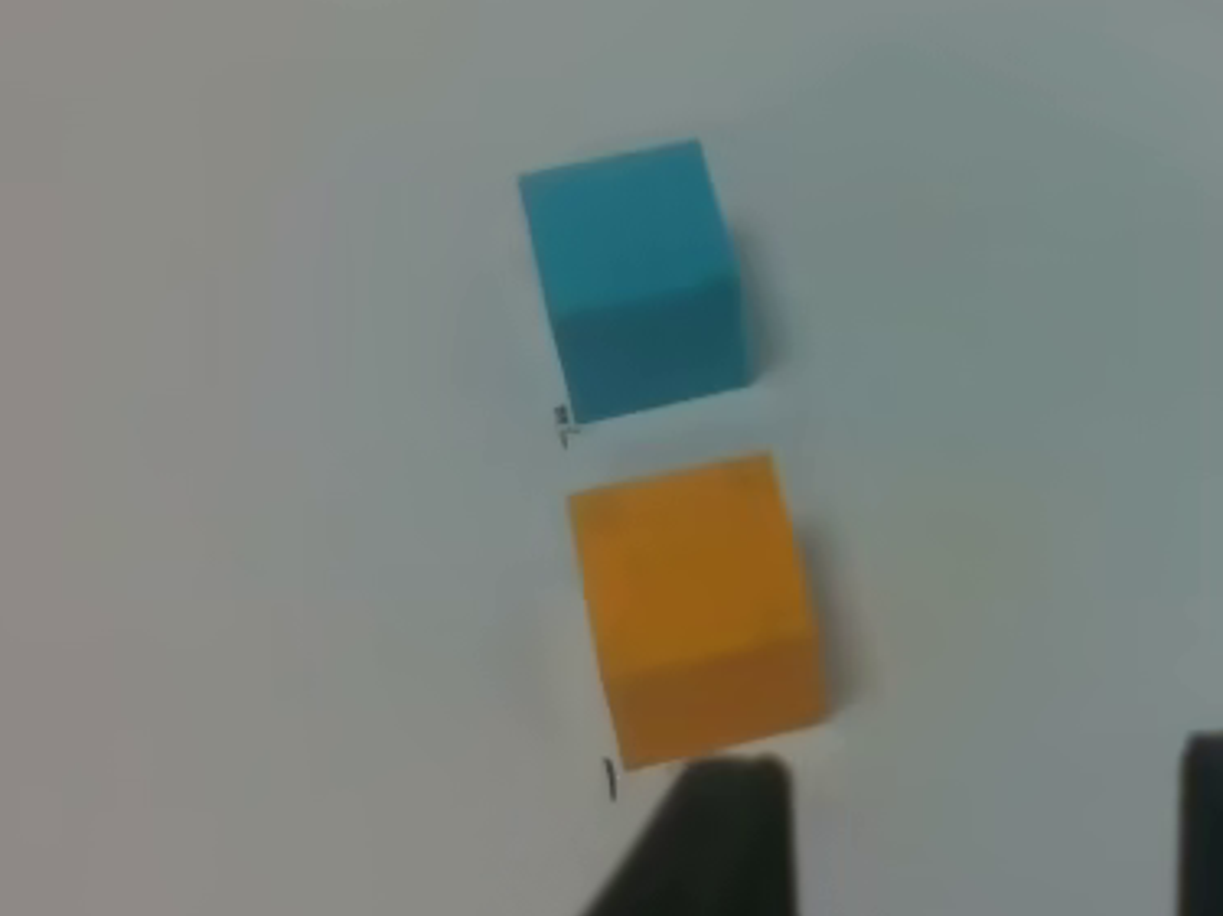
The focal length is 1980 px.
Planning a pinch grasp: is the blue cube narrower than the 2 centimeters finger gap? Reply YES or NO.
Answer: NO
